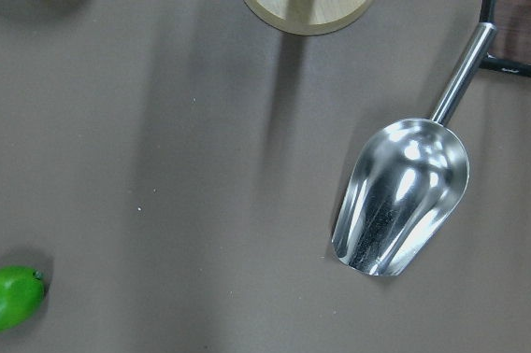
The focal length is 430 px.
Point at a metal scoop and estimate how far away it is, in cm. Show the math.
Pixel: (410, 175)
Edges: (393, 124), (467, 181)
Size in the image = √((467 − 393)² + (181 − 124)²) = 93 px
Real size ≈ 8.4 cm
Depth = focal length × real size / size in the image = 430 × 8.4 / 93 = 38.8 cm
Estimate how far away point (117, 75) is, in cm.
42.2
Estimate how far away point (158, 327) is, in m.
0.420
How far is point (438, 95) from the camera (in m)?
0.422
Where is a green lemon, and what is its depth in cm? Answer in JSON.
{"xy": [7, 294], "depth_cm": 37.8}
